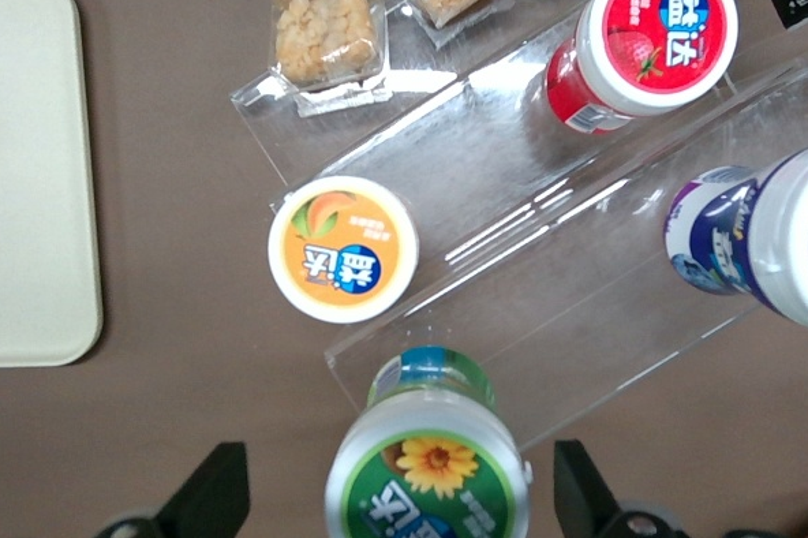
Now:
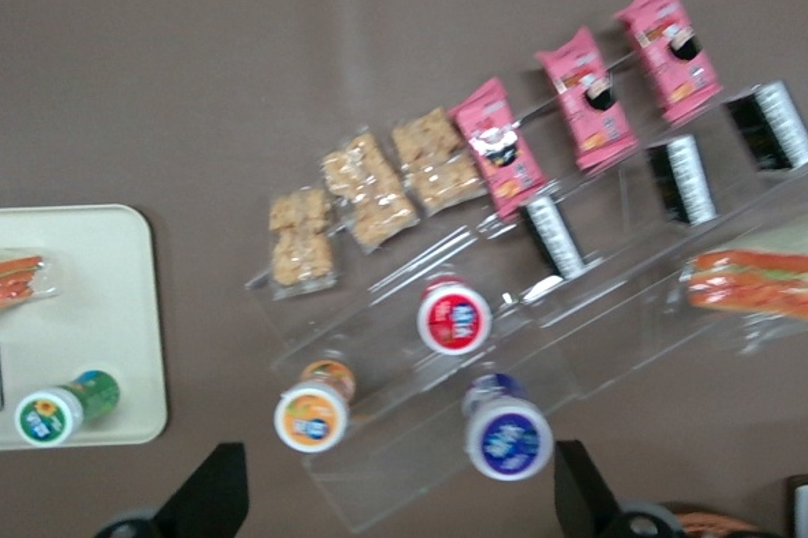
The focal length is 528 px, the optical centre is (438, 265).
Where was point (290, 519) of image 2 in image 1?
[296, 499]
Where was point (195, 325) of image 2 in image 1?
[150, 175]
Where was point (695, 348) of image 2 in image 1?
out of view
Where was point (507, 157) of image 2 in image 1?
out of view
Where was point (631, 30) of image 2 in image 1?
out of view
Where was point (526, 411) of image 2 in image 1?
out of view
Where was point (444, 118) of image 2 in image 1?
out of view
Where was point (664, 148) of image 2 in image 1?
out of view
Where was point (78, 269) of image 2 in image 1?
out of view
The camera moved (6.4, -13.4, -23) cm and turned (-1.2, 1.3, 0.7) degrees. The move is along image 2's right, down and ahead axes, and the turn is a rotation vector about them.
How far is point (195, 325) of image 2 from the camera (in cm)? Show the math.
Same point in image 1: (150, 175)
Lens distortion: small
With the camera's turn undone = (150, 175) rotated by (1.2, -1.3, -0.7) degrees = (132, 166)
Parallax in y = 166 − 325 = -159 px
Pixels from centre = 166 − 265 = -99 px
Depth = (focal length × move down − pixels from centre × move ahead) / parallax = (528 × (-13.4) − (-99) × (-23)) / (-159) = (-7075.2 − 2277) / (-159) = -9352.2 / (-159) = 58.8 cm
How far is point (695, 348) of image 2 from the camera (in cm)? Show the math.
Same point in image 1: out of view, so can't triangulate
Depth by eye ≈ 60.0 cm
